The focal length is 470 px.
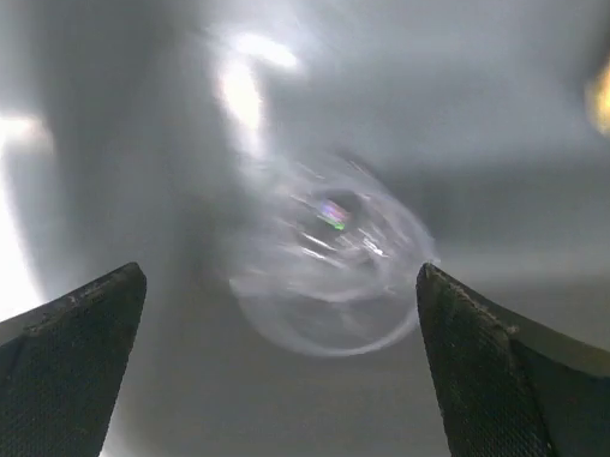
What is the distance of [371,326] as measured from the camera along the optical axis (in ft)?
0.995

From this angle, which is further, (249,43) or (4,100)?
(249,43)

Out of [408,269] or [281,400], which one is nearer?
[281,400]

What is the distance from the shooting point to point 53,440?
0.094m

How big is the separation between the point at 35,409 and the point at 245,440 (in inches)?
5.70

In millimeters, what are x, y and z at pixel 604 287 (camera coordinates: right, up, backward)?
(193, -38, -305)

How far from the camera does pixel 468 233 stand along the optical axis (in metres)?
0.310

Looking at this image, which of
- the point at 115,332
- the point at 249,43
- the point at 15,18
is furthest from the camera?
the point at 249,43

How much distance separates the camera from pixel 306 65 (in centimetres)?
28.7

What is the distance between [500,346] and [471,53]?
23.9 cm

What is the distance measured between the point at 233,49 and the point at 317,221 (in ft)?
0.393

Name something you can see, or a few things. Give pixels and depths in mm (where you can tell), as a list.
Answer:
- clear glass cup (327, 254)
- bin floor (489, 104): 288 mm

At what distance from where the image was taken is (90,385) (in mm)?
110

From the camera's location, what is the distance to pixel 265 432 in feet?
0.721

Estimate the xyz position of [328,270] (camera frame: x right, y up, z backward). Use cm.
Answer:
(1.6, -2.8, -32.2)

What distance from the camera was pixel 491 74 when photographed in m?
0.283

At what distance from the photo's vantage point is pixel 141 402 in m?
0.207

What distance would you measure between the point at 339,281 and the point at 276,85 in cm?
13.5
